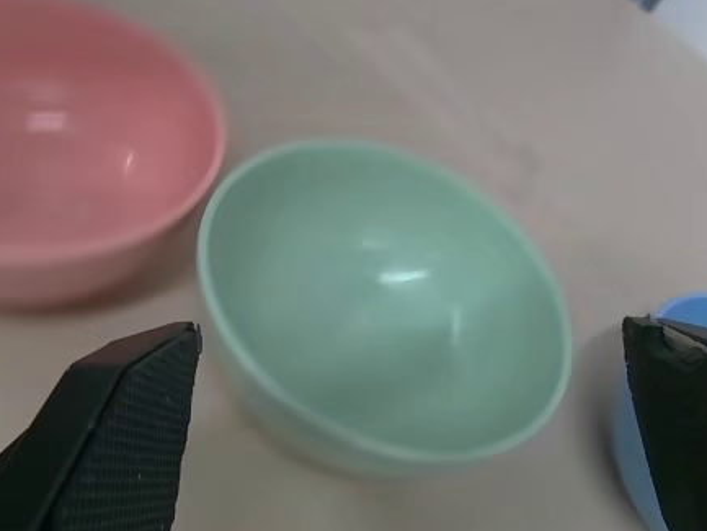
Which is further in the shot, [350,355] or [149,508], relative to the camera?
[350,355]

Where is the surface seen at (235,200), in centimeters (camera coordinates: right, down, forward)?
(-4.1, -2.3, 22.4)

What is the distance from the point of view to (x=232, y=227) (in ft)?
0.740

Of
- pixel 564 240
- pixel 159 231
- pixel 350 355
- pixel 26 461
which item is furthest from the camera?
pixel 564 240

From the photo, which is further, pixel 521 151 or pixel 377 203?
pixel 521 151

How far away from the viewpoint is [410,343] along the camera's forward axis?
0.273 m

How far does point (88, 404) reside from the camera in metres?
0.069

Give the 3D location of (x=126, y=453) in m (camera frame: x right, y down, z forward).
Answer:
(-0.025, 0.021, 0.072)

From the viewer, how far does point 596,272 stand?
1.172 feet

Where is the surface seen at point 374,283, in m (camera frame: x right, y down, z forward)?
(0.009, 0.008, 0.284)

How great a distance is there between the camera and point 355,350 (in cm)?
26.4

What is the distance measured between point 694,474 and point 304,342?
0.186 m

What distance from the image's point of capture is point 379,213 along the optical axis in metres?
0.274

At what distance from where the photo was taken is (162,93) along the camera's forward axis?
0.862ft

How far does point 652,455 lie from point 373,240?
195 millimetres

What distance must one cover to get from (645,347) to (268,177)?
16.9 centimetres

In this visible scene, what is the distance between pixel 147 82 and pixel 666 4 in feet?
2.626

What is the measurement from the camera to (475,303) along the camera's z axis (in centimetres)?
27.3

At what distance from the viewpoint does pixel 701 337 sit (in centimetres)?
8.3

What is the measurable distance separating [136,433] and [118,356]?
0.40 inches

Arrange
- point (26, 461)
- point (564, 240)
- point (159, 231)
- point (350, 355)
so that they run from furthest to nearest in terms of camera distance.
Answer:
point (564, 240), point (350, 355), point (159, 231), point (26, 461)

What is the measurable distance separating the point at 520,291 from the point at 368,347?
0.216ft

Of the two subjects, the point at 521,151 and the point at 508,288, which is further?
the point at 521,151
